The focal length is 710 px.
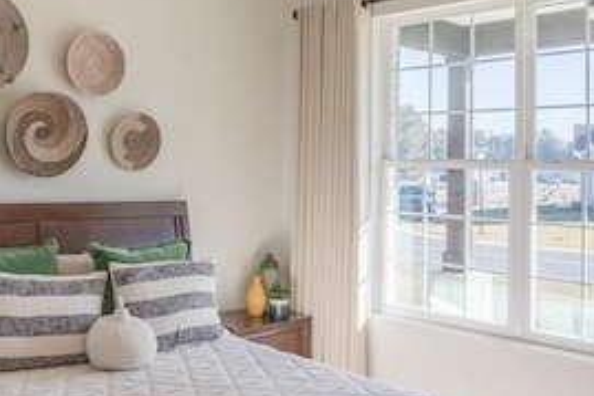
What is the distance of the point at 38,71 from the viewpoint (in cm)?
321

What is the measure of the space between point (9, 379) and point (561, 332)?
94.1 inches

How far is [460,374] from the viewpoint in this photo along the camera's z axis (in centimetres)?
360

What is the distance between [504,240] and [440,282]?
1.46ft

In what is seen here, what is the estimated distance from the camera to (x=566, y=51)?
3.33 m

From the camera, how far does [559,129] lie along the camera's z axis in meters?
3.36

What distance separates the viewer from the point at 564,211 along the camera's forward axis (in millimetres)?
3368

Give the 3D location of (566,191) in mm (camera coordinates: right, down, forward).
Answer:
(1227, -39, 3353)

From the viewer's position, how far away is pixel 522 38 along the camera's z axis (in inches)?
135

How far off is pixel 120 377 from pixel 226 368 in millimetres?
401

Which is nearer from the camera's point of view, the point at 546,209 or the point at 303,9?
the point at 546,209

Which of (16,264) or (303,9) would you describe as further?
(303,9)

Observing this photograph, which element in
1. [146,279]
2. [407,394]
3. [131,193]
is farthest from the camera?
[131,193]

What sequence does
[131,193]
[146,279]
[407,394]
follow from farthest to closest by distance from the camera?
1. [131,193]
2. [146,279]
3. [407,394]

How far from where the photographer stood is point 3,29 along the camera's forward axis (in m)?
3.03

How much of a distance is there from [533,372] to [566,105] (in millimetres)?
1228

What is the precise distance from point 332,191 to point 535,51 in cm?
129

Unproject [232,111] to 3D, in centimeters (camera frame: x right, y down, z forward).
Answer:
(-38, -51, 407)

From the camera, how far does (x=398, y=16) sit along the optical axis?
152 inches

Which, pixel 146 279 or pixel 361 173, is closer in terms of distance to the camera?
pixel 146 279

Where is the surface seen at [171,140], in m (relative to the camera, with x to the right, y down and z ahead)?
(-0.69, -0.31, 3.78)

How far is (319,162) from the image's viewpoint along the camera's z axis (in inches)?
160

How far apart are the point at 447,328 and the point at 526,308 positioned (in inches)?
16.6
